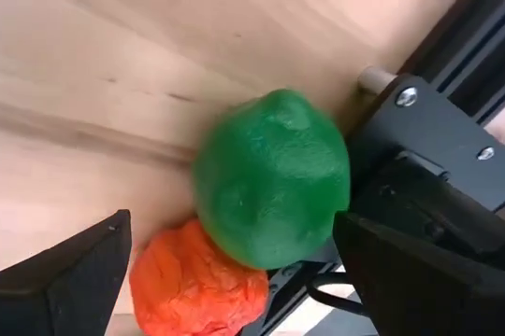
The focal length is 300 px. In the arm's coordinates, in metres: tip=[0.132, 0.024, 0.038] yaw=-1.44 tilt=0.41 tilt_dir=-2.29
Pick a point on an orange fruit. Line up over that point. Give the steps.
Orange fruit: at (197, 284)
Going straight down, the gripper lands at: (224, 194)
Offset right in the picture ≈ -0.012 m
Offset up in the picture ≈ -0.057 m
Picture right, in the arm's axes = (cos(yaw), sin(yaw)) = (cos(-1.44), sin(-1.44)) = (0.130, -0.991)
Picture up, in the arm's axes = (-sin(yaw), cos(yaw)) = (0.991, 0.130)
Move = offset right × picture right + offset up × picture up = -0.012 × (0.130, -0.991) + (-0.057) × (0.991, 0.130) = (-0.058, 0.004) m
New position = tip + move = (0.132, 0.024) + (-0.058, 0.004) = (0.074, 0.028) m
Distance to move = √((-0.058)² + 0.004²) = 0.058 m
Lined up to begin with (within 0.02 m)? 0.058 ≥ 0.02, so no
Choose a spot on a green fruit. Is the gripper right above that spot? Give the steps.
Green fruit: at (272, 177)
Going straight down, the gripper lands at: (224, 194)
Offset right in the picture ≈ 0.016 m
Offset up in the picture ≈ 0.010 m
Picture right, in the arm's axes = (cos(yaw), sin(yaw)) = (cos(-1.44), sin(-1.44)) = (0.130, -0.991)
Picture up, in the arm's axes = (-sin(yaw), cos(yaw)) = (0.991, 0.130)
Move = offset right × picture right + offset up × picture up = 0.016 × (0.130, -0.991) + 0.010 × (0.991, 0.130) = (0.012, -0.015) m
New position = tip + move = (0.132, 0.024) + (0.012, -0.015) = (0.144, 0.009) m
Distance to move = √(0.012² + (-0.015)²) = 0.019 m
Lined up (within 0.02 m)? 0.019 < 0.02, so yes
